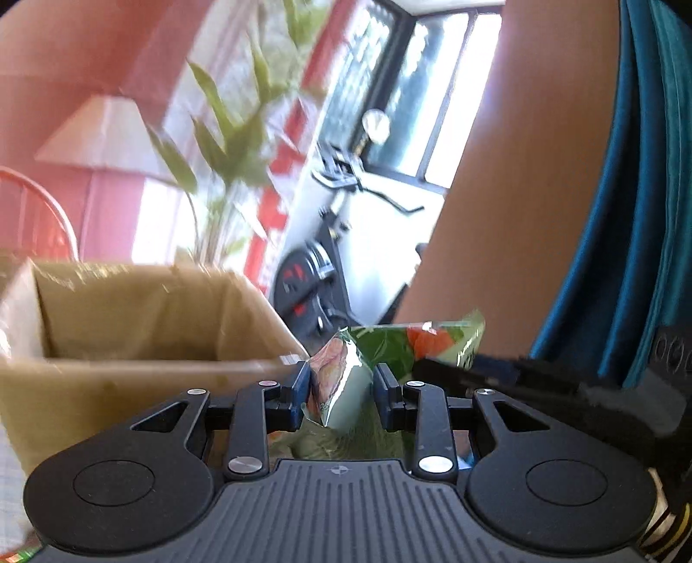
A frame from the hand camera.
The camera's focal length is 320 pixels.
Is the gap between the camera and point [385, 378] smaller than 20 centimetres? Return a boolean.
True
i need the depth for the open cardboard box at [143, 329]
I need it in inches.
The camera is 14.0 inches from the open cardboard box at [143, 329].
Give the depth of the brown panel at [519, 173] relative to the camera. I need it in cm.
Depth: 48.7 centimetres.
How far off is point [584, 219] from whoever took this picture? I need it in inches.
I'd estimate 15.2 inches.
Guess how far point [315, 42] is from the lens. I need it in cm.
About 57.4 centimetres from the camera.
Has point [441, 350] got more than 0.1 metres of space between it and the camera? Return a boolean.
True
